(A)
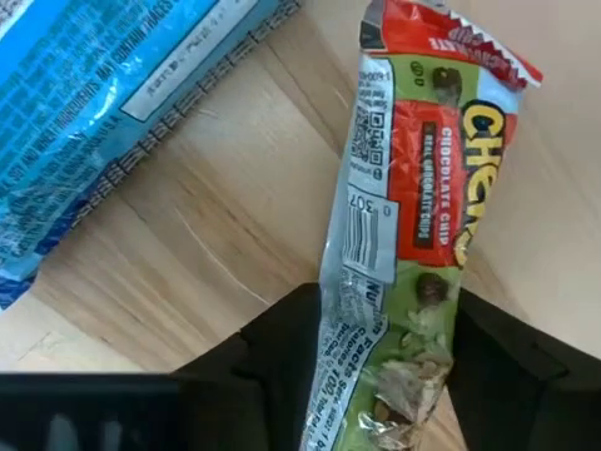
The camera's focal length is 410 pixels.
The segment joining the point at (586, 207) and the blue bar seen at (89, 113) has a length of 11.9 cm.
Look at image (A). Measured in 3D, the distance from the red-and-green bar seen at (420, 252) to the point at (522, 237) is 4.2 cm.
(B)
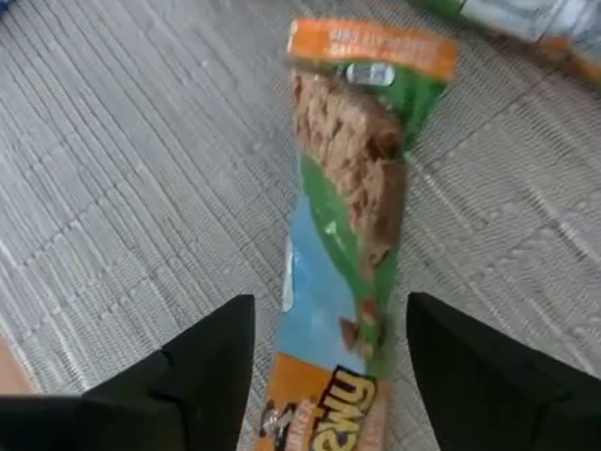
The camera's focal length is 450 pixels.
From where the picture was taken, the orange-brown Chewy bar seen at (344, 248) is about 10.5 cm away.
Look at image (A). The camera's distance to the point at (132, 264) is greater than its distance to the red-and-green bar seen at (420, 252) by 3.2 cm.
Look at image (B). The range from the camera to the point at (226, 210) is 13.3 cm.
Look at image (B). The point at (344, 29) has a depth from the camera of 11.1 cm.
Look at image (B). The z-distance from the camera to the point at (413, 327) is 10.0 cm.
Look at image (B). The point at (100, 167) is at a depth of 14.3 cm.
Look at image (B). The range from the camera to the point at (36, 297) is 14.3 cm.
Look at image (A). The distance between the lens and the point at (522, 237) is 10.2 cm.
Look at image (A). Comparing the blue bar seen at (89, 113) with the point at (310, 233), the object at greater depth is the point at (310, 233).
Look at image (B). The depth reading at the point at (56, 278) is 14.3 cm.
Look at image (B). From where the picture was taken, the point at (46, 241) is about 14.5 cm away.
